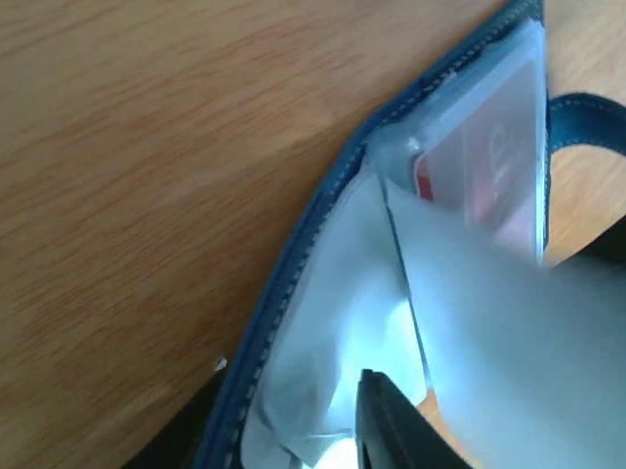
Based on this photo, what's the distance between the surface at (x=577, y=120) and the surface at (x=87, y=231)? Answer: 157mm
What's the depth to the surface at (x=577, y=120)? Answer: 153mm
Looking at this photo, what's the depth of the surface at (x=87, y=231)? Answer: 66mm
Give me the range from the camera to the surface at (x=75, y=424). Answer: 74mm
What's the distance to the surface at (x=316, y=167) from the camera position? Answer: 95mm
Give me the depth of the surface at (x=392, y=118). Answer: 101mm
